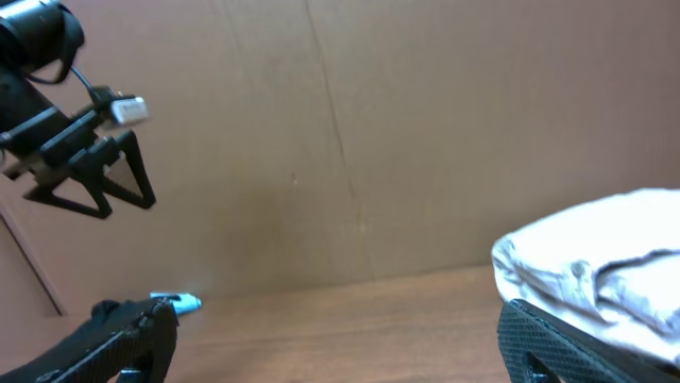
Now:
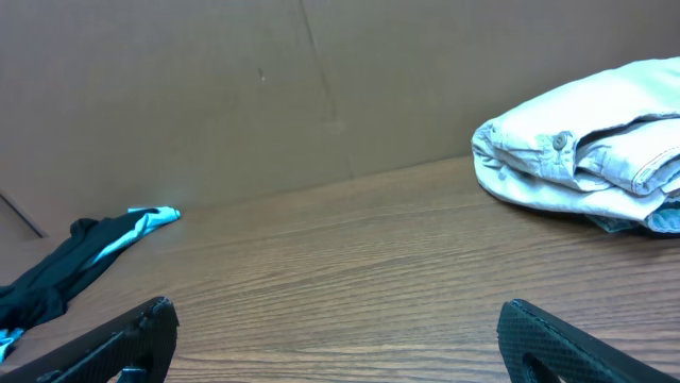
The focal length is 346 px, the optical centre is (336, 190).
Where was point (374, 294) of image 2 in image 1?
out of view
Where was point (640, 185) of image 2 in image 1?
[663, 322]
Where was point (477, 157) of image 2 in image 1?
[497, 269]
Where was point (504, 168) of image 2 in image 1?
[525, 285]
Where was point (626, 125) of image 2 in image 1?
[642, 258]
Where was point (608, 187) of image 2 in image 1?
[631, 319]
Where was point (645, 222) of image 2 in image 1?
[675, 363]
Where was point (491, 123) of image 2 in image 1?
[509, 239]
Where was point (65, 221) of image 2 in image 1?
[88, 301]
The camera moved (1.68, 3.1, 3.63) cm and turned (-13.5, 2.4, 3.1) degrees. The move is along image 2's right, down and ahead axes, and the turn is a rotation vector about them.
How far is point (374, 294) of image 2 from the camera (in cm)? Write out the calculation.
Same point in image 1: out of view, so can't triangulate
Depth by eye ≈ 36.9 cm
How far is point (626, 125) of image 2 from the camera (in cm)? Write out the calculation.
Same point in image 1: (642, 258)
Lens distortion: small
Without the rotation = (642, 258) rotated by (13.5, -2.4, -3.1) degrees = (615, 159)
Parallax in y = 159 - 125 = 34 px
Pixels from centre = 159 - 190 = -31 px
Depth = (focal length × move down - pixels from centre × move ahead) / parallax = (346 × 3.1 - (-31) × 3.63) / 34 = (1072.6 - (-112.53)) / 34 = 1185.13 / 34 = 34.9 cm
